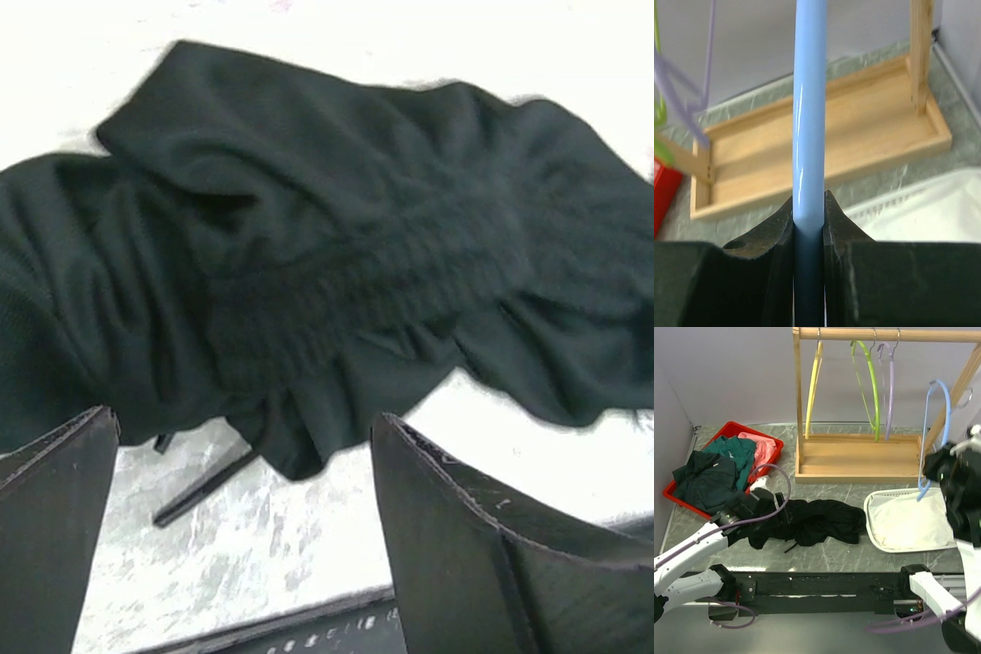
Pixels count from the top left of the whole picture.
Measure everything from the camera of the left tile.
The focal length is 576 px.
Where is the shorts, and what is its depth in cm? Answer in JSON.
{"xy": [355, 264], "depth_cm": 18.8}
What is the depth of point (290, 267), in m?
0.178
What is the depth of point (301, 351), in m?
0.193
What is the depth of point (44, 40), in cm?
21.7
